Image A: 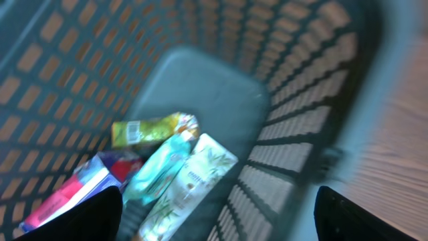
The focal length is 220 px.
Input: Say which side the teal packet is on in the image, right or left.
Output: left
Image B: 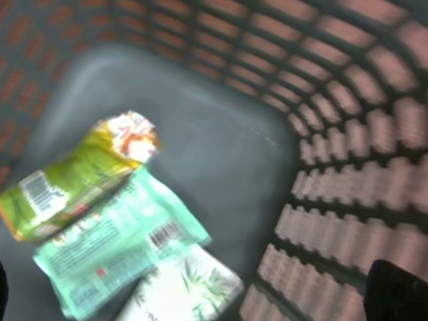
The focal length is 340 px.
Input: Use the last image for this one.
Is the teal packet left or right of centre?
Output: left
